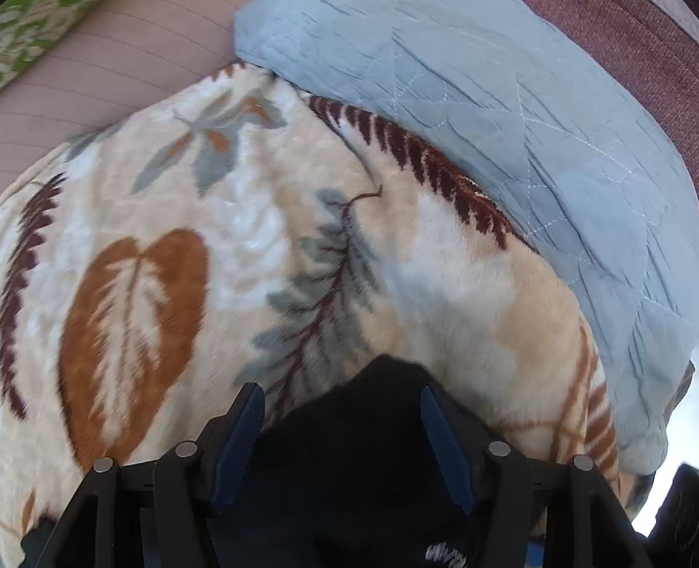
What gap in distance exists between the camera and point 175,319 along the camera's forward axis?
5.91 inches

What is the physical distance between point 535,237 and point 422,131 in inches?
3.96

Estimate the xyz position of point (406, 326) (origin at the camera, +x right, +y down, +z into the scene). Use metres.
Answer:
(0.032, 0.024, 0.169)

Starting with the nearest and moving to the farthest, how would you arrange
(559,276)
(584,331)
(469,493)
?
1. (469,493)
2. (584,331)
3. (559,276)

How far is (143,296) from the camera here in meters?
0.151

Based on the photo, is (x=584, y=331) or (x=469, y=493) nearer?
(x=469, y=493)

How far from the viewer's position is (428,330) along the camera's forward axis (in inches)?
6.20

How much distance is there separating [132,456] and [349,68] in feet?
0.975

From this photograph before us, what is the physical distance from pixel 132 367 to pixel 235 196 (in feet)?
0.412

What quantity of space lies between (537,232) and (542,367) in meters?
0.088

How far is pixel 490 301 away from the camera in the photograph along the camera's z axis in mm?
135

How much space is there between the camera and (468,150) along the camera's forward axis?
0.168m

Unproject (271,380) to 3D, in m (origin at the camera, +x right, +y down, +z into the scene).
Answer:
(-0.040, 0.049, 0.147)

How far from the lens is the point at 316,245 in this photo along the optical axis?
7.17 inches

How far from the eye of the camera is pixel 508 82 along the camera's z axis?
0.151 metres

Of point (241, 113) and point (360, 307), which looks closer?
point (360, 307)

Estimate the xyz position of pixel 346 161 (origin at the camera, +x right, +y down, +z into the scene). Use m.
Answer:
(-0.002, -0.082, 0.194)

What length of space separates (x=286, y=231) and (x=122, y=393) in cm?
13.5

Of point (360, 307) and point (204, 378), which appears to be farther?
point (360, 307)

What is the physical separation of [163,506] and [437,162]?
199mm

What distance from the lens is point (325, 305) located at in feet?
0.555

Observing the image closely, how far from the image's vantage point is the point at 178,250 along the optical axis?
16.9cm

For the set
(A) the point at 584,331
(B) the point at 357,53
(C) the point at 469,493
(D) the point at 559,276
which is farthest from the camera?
(B) the point at 357,53
